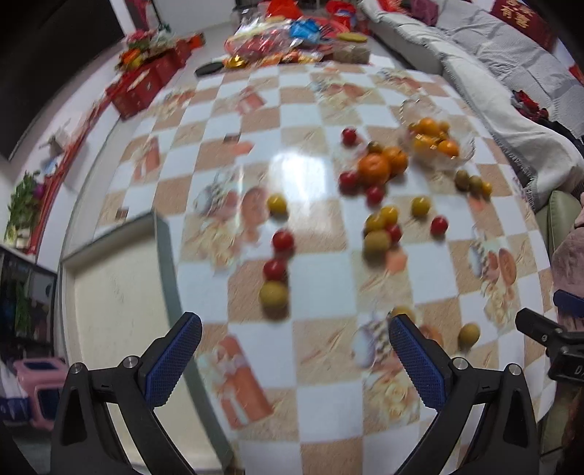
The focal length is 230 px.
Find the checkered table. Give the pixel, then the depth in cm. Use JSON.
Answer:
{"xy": [255, 153], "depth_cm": 28.6}

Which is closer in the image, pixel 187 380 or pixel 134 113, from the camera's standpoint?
pixel 187 380

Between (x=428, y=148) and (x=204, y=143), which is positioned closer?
(x=428, y=148)

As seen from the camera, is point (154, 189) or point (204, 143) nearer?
point (154, 189)

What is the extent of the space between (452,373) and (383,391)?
0.157 metres

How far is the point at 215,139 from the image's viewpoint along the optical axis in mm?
305

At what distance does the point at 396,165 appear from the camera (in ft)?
0.787

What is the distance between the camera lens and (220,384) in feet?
0.620

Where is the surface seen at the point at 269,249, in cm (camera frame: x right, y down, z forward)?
(-2.6, 0.0, 23.6)

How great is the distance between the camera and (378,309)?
207 millimetres

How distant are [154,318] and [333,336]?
19.4 centimetres

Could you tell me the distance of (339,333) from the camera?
20.2 centimetres

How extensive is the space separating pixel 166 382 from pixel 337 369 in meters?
0.164

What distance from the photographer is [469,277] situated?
0.682 ft

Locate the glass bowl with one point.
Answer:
[438, 146]

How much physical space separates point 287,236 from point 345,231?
6.4 cm

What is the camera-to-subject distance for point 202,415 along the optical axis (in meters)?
0.152

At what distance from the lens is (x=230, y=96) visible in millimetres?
350

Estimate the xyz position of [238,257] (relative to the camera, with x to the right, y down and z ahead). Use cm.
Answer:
(-6.0, 0.8, 23.5)
